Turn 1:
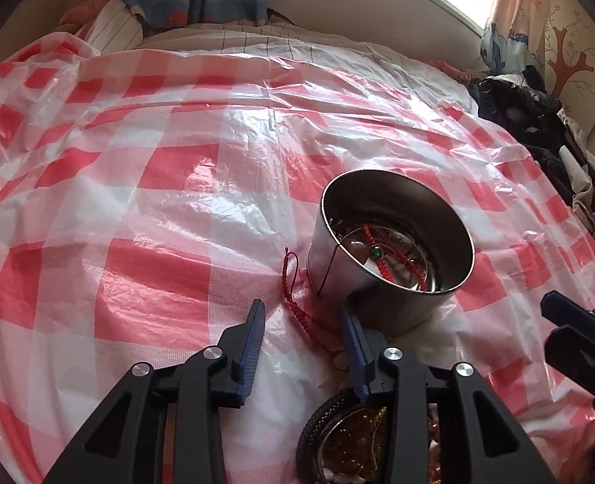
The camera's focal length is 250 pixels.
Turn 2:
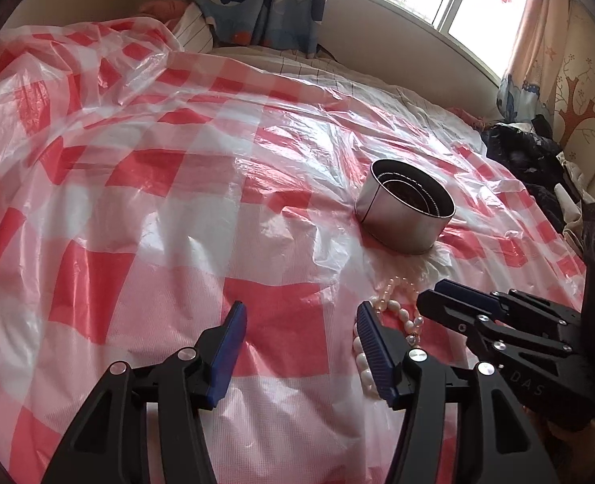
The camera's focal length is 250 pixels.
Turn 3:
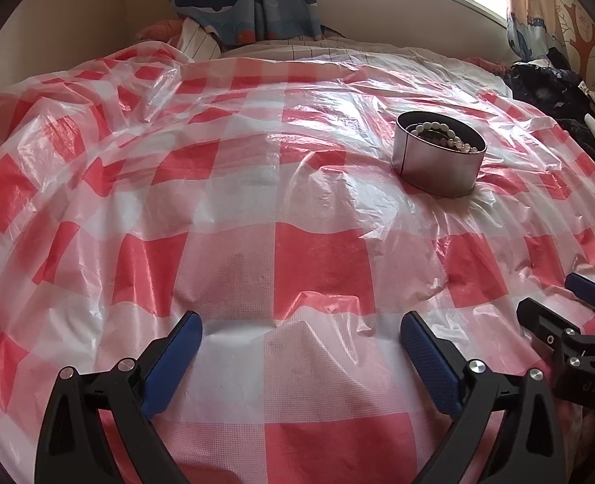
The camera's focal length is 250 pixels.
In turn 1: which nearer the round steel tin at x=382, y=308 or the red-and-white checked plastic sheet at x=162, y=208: The round steel tin.
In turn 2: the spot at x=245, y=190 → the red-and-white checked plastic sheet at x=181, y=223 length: 5 cm.
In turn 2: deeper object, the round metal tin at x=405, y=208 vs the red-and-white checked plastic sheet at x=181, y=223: The round metal tin.
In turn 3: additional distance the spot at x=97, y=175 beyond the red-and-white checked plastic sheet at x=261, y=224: 4 cm.
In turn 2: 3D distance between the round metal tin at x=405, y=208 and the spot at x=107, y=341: 23 cm.
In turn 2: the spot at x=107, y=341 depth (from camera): 9 cm.
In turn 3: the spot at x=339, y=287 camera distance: 13 cm.
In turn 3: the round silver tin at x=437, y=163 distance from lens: 18 cm.
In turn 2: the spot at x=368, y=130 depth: 40 cm.
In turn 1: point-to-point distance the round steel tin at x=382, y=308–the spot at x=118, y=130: 27 cm.
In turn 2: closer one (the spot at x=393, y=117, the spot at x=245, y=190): The spot at x=245, y=190.
